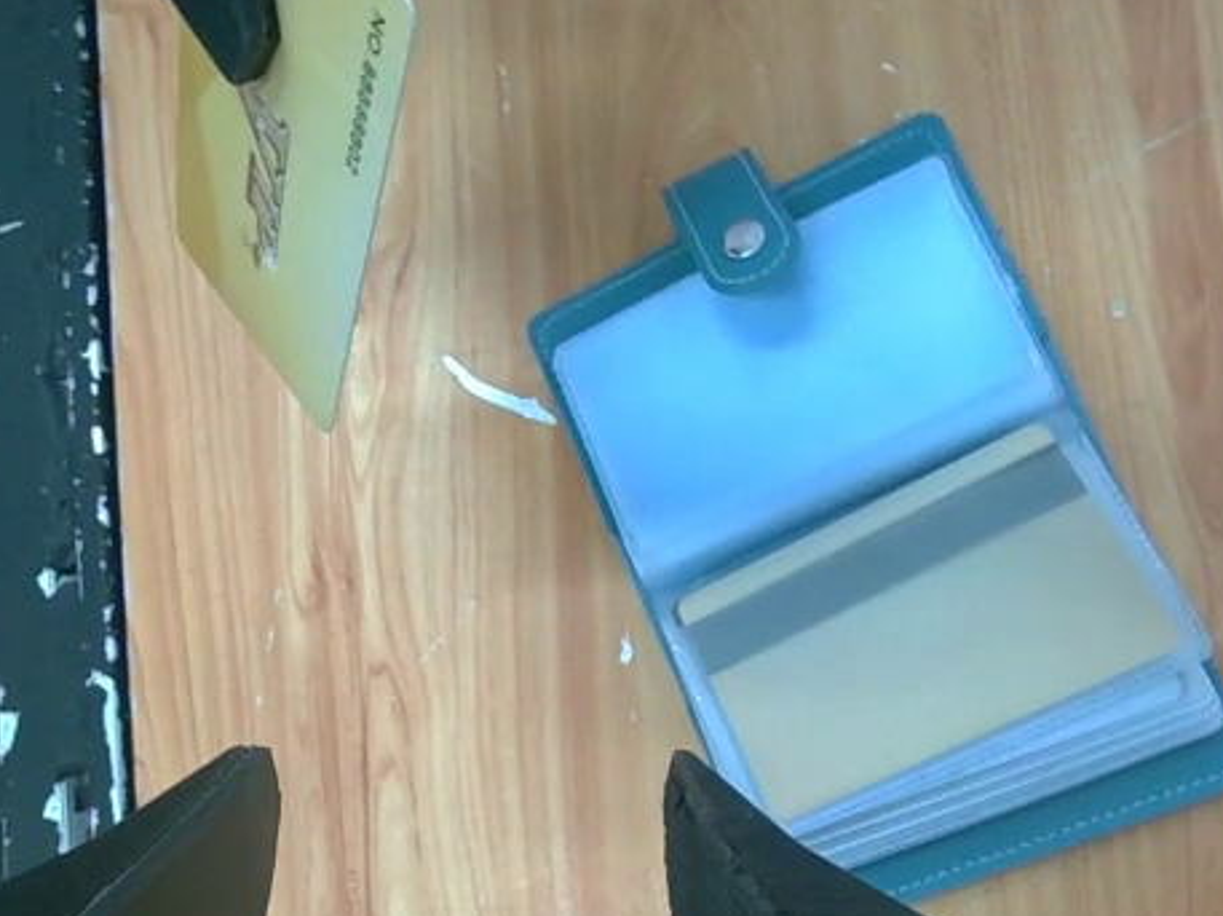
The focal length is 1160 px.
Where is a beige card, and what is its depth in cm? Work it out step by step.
Location: (967, 603)
Opposite edges: (727, 714), (1120, 531)
Size in pixels = √((1120 − 727)² + (714 − 531)²) = 434 px
True size ≈ 8.6 cm
Depth = focal length × true size / size in pixels = 1160 × 8.6 / 434 = 23.0 cm
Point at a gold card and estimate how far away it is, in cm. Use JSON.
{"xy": [282, 137], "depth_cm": 17.1}
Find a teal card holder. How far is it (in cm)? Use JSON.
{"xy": [817, 349], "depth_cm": 25.4}
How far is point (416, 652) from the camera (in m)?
0.29
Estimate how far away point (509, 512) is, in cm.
28.5
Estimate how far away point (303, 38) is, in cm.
15.7
